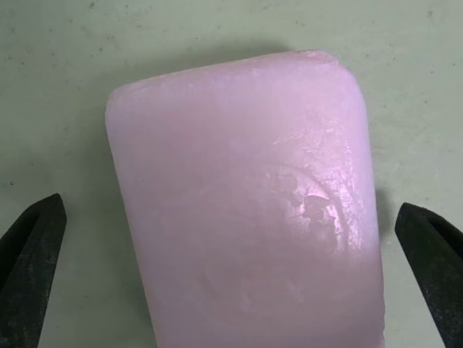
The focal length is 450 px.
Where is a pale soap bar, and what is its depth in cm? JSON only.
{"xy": [237, 136], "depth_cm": 10.0}
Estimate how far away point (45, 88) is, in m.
0.119
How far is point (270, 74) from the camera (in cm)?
9.7
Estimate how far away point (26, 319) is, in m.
0.092
